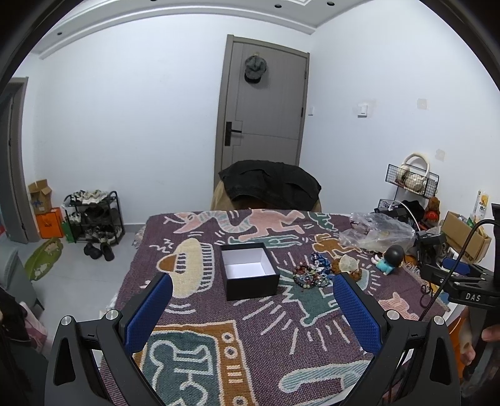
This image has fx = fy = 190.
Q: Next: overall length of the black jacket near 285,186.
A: about 49.6 centimetres
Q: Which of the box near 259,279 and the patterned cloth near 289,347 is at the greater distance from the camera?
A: the box
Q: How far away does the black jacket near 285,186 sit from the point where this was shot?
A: about 88.7 centimetres
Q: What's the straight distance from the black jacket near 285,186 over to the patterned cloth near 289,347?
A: about 72.6 centimetres
